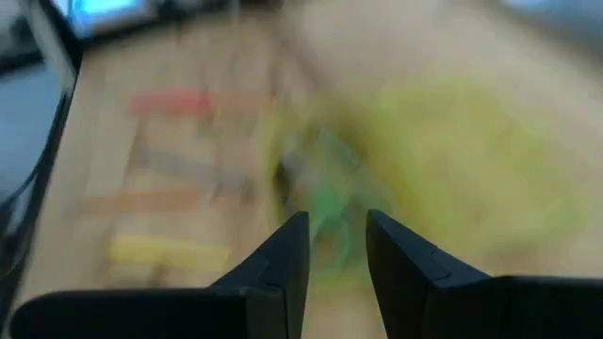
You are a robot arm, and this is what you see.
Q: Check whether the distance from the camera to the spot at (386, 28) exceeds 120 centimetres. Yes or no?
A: No
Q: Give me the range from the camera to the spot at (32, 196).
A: 38.7 centimetres
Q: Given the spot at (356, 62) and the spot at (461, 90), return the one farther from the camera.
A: The spot at (356, 62)
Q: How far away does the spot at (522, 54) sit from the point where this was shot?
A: 43.0 centimetres
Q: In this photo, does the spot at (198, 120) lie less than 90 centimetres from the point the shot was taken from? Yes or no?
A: Yes
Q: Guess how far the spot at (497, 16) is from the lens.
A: 49.2 centimetres
